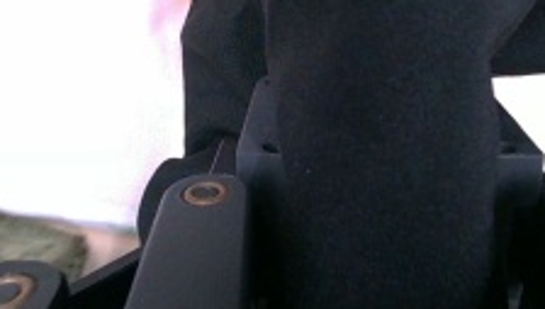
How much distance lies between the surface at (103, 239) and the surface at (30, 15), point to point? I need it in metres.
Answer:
0.090 m
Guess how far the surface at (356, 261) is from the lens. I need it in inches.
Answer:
2.8 in
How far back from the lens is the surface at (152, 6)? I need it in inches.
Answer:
8.2 in
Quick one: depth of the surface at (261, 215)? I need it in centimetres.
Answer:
8.3 cm
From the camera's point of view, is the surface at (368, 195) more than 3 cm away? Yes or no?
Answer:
Yes
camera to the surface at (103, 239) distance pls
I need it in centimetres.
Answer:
21.8 cm
